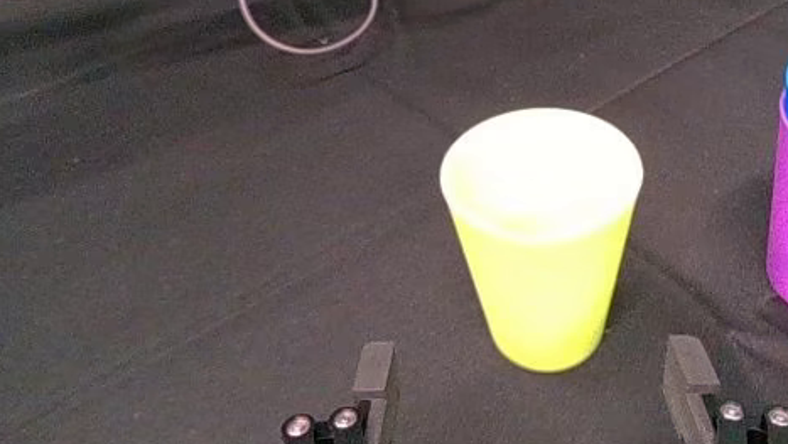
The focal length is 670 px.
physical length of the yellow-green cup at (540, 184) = 9.0 cm.
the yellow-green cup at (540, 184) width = 5.5 cm.
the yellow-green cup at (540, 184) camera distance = 24.1 cm.
